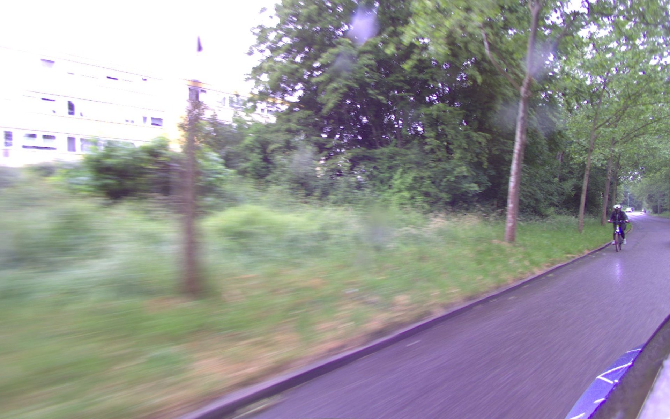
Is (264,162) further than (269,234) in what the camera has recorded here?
Yes

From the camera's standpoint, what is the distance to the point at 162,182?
1126cm

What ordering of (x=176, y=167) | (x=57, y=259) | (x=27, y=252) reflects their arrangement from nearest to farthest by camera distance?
(x=27, y=252) < (x=57, y=259) < (x=176, y=167)

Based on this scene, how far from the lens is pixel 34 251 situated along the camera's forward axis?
16.7 ft

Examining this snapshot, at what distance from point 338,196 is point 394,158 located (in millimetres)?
6229

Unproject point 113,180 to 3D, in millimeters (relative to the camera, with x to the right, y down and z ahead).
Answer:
(-6249, -689, 9966)

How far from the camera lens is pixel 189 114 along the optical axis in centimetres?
427

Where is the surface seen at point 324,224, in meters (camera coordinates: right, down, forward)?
(-0.15, 0.47, 8.94)

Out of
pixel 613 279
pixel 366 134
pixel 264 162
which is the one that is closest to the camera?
pixel 613 279

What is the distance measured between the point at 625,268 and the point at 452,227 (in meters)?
4.47

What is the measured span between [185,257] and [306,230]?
3306mm

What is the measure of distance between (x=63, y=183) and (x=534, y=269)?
12.4 m

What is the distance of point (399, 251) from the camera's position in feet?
28.9

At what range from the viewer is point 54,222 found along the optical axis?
19.7ft

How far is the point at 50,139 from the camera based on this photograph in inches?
1000

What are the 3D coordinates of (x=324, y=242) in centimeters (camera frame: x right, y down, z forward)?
(-15, 87, 848)

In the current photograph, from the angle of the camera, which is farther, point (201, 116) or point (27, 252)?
point (27, 252)

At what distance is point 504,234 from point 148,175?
440 inches

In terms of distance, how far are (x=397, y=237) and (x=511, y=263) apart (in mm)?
3018

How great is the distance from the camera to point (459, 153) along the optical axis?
15060mm

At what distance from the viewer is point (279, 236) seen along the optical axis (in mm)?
7243

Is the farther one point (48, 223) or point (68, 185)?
point (68, 185)

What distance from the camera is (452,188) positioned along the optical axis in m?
15.4
